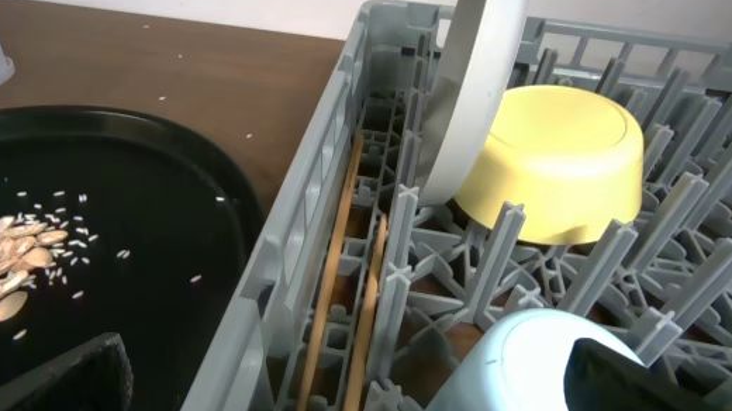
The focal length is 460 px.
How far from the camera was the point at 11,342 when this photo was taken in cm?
24.4

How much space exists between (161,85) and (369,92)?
8.79 inches

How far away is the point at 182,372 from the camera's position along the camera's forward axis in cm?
24.1

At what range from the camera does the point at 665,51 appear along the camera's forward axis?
1.300 ft

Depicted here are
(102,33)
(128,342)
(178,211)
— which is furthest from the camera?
(102,33)

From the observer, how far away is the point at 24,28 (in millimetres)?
545

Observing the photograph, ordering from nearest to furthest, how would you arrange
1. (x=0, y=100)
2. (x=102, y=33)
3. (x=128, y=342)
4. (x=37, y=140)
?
(x=128, y=342), (x=37, y=140), (x=0, y=100), (x=102, y=33)

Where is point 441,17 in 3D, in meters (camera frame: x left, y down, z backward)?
(-0.071, -0.178, -0.430)

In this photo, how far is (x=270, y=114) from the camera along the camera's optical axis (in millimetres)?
447

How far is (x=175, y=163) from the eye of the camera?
0.363 metres

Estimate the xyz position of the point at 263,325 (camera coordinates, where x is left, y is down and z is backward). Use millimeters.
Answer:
(41, 48, -183)

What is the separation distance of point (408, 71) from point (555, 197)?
0.237 metres

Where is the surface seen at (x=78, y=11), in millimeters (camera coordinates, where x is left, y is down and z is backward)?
(395, -266, -596)

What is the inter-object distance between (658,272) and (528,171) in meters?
0.128

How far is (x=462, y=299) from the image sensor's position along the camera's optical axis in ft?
0.930

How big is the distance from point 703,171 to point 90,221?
19.37 inches

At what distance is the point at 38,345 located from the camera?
0.244 m

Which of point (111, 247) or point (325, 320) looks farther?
point (111, 247)

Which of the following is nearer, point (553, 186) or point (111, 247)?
point (553, 186)

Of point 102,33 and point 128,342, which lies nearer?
point 128,342

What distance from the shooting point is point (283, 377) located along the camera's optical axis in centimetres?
22.9

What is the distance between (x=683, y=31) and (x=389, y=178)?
0.433m

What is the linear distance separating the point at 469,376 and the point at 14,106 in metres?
0.484
